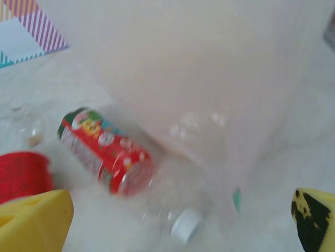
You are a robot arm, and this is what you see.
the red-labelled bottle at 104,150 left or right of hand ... Left.
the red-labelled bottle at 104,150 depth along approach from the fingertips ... 13 centimetres.
